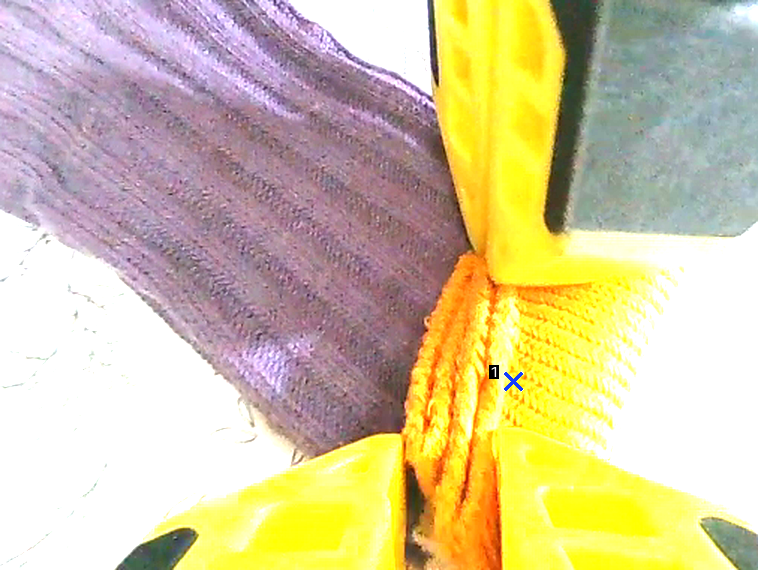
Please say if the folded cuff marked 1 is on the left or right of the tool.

right

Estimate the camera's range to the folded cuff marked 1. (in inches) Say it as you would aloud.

four inches

